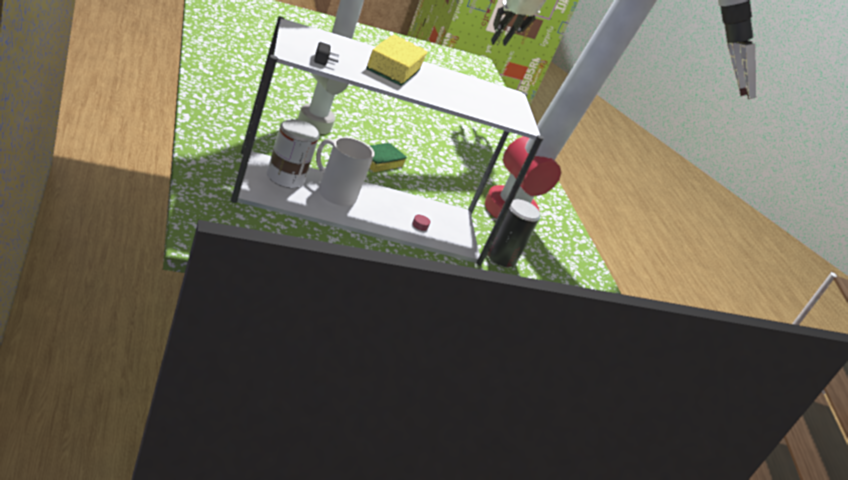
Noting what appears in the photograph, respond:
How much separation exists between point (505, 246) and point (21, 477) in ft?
3.456

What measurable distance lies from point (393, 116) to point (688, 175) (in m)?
2.598

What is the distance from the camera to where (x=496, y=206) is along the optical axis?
1.816m

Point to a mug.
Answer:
(344, 169)

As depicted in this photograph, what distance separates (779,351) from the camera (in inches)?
46.92

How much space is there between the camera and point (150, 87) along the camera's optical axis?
123.04 inches

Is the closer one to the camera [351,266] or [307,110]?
[351,266]

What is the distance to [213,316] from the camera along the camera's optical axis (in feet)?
3.183

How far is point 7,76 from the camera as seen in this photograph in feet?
4.073

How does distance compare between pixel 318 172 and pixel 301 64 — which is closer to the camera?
pixel 301 64

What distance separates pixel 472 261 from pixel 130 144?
5.146 ft

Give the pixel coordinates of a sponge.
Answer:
(396, 60)

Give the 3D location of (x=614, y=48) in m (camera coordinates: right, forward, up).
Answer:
(0.360, 1.649, 0.362)

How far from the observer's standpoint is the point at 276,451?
3.688 feet

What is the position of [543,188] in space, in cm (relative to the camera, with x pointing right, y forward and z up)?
(24.6, 179.3, 10.6)

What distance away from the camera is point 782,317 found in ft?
11.158

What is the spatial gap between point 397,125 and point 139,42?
1.777 metres

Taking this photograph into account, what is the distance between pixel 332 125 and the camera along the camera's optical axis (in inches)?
73.44

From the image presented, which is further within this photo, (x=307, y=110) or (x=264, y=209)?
(x=307, y=110)
